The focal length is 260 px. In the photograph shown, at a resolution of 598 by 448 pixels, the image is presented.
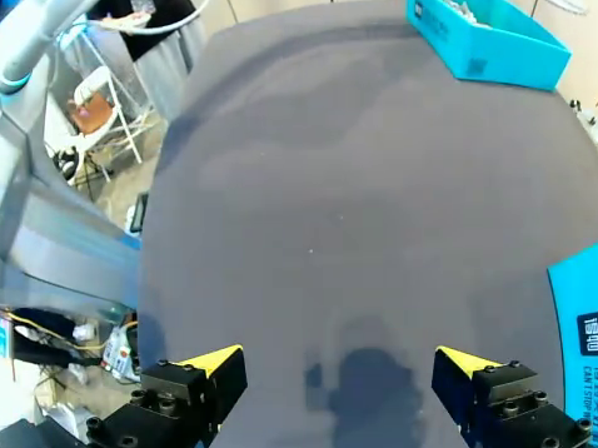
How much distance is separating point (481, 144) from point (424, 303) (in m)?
0.283

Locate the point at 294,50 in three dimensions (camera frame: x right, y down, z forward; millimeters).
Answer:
(-29, -439, 563)

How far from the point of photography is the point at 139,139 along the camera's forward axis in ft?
6.417

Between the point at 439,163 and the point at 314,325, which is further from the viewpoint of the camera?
the point at 439,163

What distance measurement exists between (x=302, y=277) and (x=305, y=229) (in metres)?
0.065

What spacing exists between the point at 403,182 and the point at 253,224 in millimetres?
222

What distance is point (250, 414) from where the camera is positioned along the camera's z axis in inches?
10.70

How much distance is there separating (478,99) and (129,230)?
131.1 cm

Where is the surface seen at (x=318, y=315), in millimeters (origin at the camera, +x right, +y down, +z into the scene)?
(22, 111, 304)

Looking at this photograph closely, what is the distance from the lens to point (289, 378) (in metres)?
0.281

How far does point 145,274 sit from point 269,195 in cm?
25.6

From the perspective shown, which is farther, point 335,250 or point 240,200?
point 240,200

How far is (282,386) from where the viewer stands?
27.9cm

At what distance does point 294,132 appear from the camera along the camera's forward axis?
432 millimetres

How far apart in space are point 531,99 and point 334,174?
0.495m

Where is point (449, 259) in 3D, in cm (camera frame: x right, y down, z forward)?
(18.8, 4.2, 29.0)

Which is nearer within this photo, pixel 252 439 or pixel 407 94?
pixel 252 439

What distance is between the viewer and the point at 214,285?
13.97 inches

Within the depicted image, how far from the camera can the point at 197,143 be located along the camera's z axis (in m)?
0.489

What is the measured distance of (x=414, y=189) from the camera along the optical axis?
1.113 feet

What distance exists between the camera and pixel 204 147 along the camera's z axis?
47.7 cm
